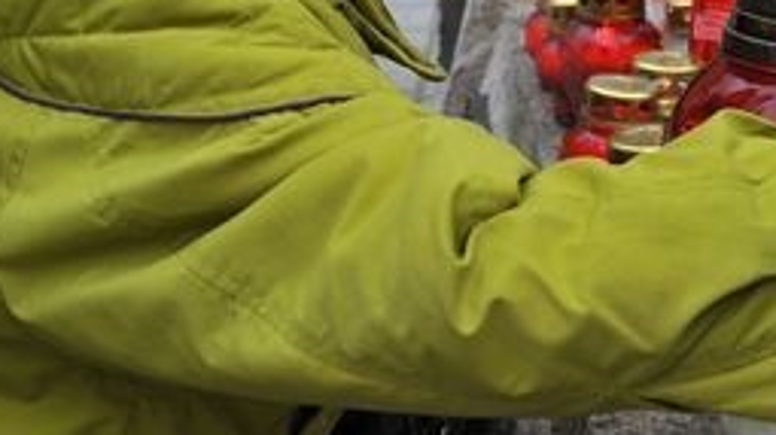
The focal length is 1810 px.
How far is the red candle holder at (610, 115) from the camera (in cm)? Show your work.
Opposite edges: (562, 156), (658, 85)
True span ~ 12.5 cm
Span in pixels = sqrt((658 - 562)**2 + (156 - 85)**2) = 119 px
Depth = focal length * true span / span in pixels = 1810 * 12.5 / 119 = 190.1 cm
